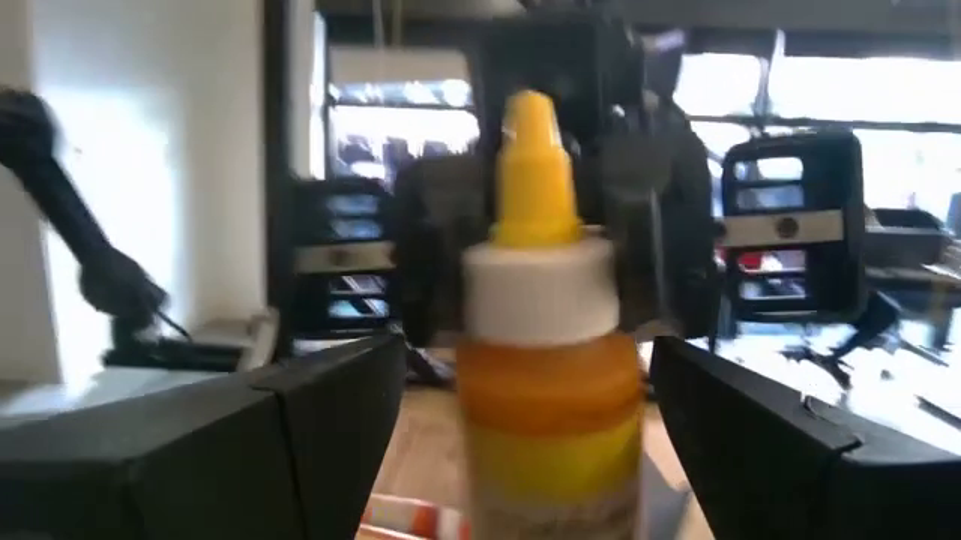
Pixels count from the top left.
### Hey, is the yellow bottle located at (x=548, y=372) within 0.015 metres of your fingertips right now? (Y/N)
N

